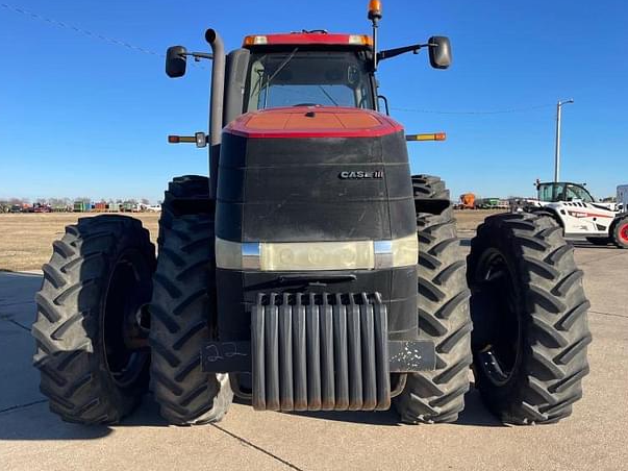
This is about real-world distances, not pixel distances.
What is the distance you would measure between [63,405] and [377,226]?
215 cm

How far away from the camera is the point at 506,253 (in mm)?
3563

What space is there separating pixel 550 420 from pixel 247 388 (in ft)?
6.25

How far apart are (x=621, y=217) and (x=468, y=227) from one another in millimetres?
12347

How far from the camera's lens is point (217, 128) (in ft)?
10.8

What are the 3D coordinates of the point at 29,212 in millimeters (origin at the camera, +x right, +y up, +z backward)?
(-41419, 3417, -77114)

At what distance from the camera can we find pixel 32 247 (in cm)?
1810

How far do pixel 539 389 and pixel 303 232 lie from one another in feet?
5.70

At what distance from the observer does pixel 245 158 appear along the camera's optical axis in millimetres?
2782

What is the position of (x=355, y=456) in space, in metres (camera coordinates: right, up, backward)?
(0.24, -1.26, -3.02)

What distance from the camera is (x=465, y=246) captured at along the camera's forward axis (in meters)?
16.6

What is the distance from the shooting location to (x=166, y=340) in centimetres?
289

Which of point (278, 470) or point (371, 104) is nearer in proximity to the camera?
point (278, 470)

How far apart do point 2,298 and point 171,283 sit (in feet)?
22.8

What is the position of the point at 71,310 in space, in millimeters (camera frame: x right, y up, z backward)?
(-1444, -443, -3152)

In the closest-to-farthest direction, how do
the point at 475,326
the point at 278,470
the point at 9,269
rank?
the point at 278,470
the point at 475,326
the point at 9,269

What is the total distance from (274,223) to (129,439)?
1718 millimetres

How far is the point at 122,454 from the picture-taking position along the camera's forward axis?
308 cm

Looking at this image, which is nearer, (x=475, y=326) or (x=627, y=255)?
(x=475, y=326)

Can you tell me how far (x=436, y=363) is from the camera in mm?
2818

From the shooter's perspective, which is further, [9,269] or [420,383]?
[9,269]

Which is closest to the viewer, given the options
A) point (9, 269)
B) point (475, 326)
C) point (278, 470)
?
point (278, 470)

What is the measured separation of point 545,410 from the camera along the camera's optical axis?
325 centimetres
